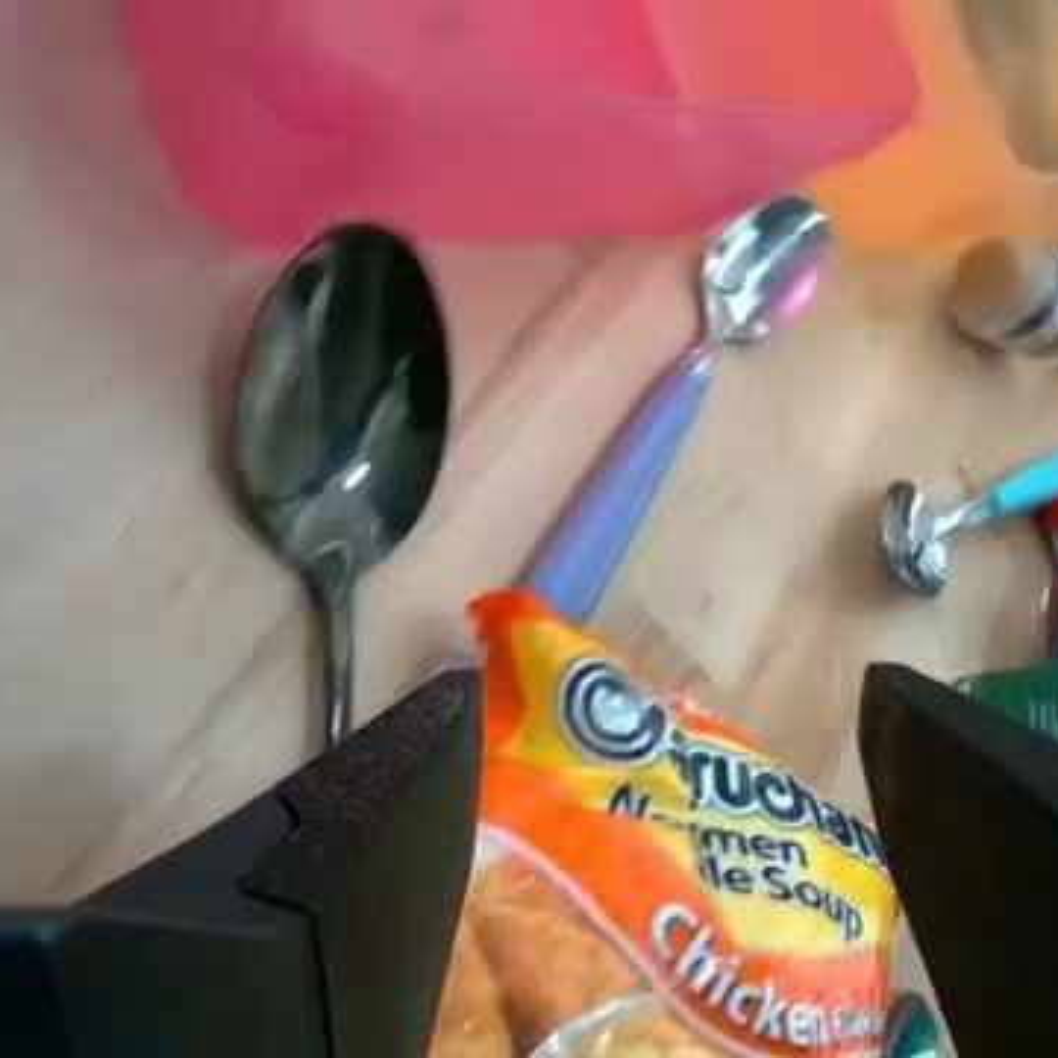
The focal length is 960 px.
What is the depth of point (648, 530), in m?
0.241
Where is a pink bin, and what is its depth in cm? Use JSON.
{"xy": [468, 119], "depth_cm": 17.2}
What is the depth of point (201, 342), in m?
0.183
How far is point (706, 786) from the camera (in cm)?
19.5
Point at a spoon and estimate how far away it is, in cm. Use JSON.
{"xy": [342, 398], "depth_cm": 18.5}
